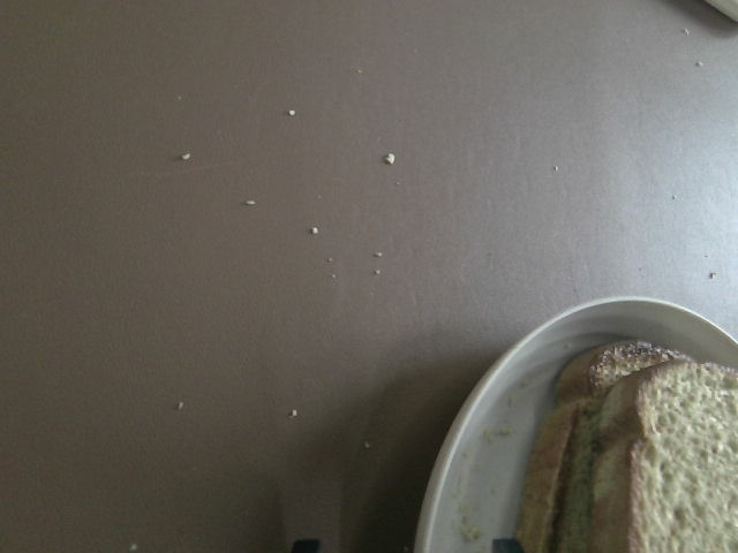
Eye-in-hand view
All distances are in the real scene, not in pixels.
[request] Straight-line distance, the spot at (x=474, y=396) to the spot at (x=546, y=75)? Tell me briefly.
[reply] Around 0.16 m, point to point.
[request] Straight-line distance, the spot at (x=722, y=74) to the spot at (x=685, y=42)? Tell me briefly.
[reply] Around 0.03 m, point to point.
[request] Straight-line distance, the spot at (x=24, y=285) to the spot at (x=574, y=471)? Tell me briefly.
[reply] Around 0.18 m, point to point.
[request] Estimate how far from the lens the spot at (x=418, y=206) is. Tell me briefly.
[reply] Approximately 0.21 m.
